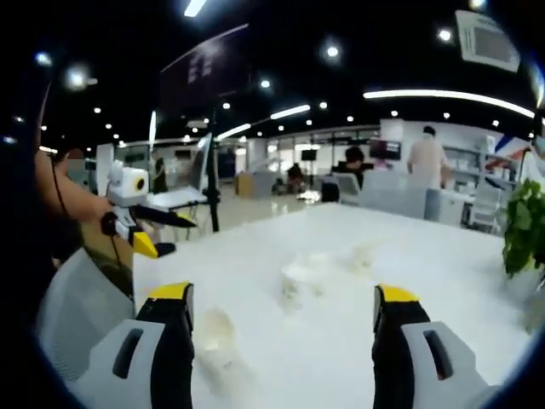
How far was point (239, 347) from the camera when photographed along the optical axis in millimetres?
213

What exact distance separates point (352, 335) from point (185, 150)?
22.433 ft

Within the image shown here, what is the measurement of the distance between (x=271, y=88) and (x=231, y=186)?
12.163 feet

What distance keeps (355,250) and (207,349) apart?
14.77 inches

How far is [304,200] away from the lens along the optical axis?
530.7cm

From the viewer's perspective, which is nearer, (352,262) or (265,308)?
(265,308)

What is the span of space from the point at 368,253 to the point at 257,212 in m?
3.845

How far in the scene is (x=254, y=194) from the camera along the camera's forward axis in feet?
17.923

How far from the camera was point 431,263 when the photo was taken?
39.1cm

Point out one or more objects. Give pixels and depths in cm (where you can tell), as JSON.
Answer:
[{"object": "plant", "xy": [524, 227]}, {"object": "lone cup", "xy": [217, 333], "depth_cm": 15.3}]

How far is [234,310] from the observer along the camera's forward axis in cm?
29.7

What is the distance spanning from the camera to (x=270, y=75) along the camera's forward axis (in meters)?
2.792

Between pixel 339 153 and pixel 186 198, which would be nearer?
pixel 186 198

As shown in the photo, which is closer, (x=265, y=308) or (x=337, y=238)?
(x=265, y=308)

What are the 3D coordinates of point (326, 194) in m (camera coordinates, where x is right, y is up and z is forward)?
(1.188, 0.326, 4.628)

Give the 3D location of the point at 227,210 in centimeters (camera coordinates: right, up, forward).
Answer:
(-135.3, -7.4, 442.7)

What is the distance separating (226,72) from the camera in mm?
496

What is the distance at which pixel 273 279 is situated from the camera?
1.333 ft
